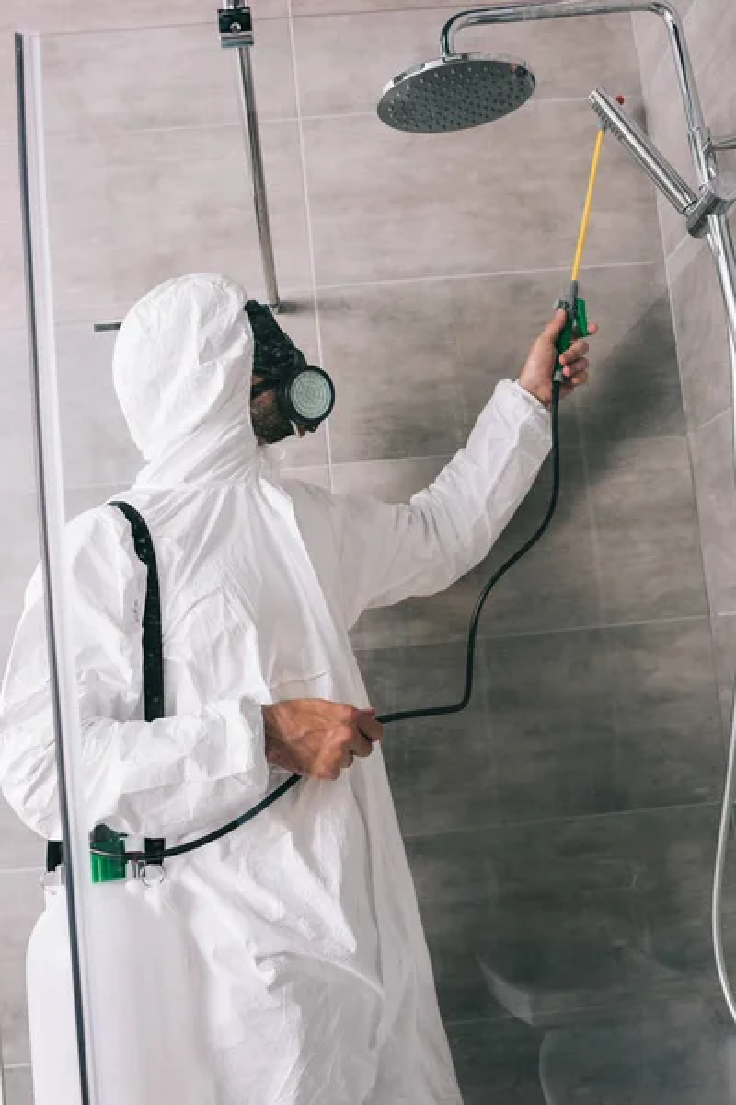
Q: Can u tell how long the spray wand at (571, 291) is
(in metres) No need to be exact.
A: 0.4 metres
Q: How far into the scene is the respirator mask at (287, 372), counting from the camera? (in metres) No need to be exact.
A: 2.3 metres
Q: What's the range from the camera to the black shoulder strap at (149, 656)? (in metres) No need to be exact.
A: 2.1 metres
